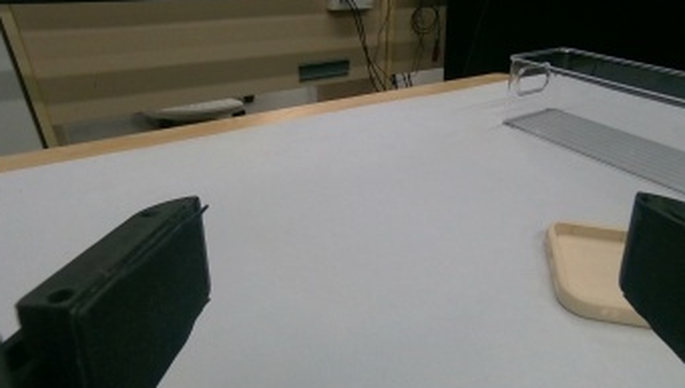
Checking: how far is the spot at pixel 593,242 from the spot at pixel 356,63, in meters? 1.516 m.
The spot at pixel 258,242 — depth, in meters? 0.285 m.
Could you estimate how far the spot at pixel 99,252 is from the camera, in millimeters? 70 mm.
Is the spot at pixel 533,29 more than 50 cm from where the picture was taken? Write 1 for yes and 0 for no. 1
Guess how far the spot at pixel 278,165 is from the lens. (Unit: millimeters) 383 mm.
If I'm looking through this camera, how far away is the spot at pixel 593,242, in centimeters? 27.8 cm.
